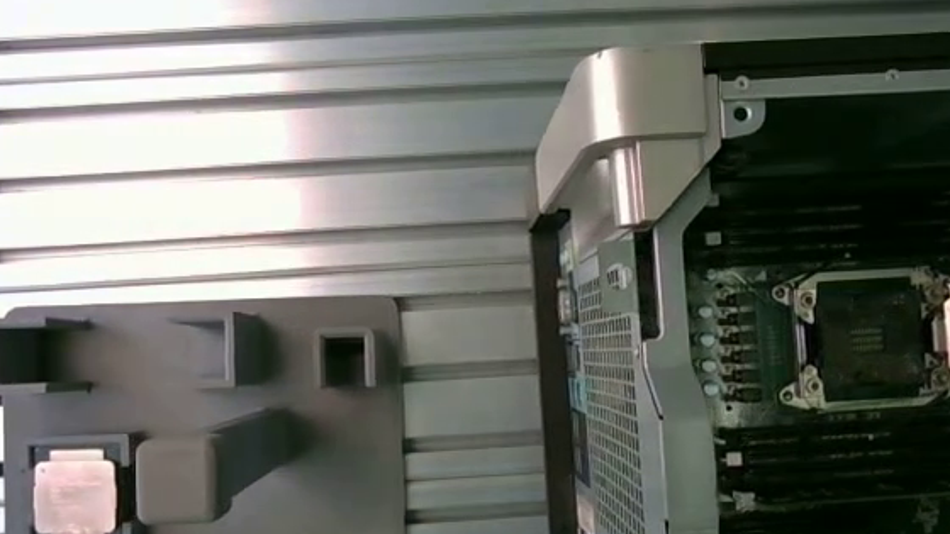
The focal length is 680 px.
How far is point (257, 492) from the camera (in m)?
0.37
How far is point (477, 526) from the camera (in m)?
0.38
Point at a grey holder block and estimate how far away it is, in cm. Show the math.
Location: (192, 477)
Endpoints: (203, 433), (224, 512)
Span in pixels = sqrt((224 - 203)^2 + (512 - 433)^2) = 82 px
Physical span: about 2.9 cm
Distance from the camera = focal length * physical span / span in pixels = 680 * 2.9 / 82 = 24.0 cm
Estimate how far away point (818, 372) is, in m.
0.36
